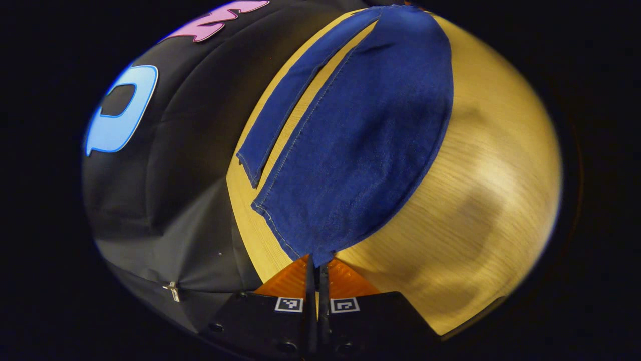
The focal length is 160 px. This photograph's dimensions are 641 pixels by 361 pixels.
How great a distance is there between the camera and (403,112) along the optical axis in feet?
0.338

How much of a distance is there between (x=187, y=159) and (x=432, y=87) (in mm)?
577

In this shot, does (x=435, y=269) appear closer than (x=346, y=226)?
Yes

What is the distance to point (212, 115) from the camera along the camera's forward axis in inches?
14.23

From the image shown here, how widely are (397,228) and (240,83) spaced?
555mm

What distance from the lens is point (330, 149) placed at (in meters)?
0.155

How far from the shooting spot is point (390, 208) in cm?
10.6

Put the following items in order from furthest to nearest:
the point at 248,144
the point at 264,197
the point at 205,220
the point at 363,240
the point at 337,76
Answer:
the point at 205,220 > the point at 248,144 > the point at 264,197 > the point at 337,76 > the point at 363,240

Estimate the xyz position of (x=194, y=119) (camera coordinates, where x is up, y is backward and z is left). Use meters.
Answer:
(0.208, -0.319, 0.361)

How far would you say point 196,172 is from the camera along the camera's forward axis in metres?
0.417

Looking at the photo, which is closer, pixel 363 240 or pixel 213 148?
pixel 363 240

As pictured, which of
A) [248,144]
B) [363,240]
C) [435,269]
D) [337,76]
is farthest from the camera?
[248,144]

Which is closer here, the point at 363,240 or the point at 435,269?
the point at 435,269

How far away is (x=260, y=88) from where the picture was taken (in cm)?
42.7

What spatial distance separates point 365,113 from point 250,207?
0.272m

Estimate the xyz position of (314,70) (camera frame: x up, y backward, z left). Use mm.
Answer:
(227, -220, 10)

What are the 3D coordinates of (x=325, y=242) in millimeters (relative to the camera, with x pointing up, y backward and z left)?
(-62, -138, -5)

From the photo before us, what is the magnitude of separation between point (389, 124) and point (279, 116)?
21.9 centimetres

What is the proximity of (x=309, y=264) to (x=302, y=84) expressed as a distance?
0.987 feet

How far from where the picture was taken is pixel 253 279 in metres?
0.461

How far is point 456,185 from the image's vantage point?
0.249 ft

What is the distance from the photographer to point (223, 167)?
51.0 cm

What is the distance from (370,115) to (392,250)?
0.128 m
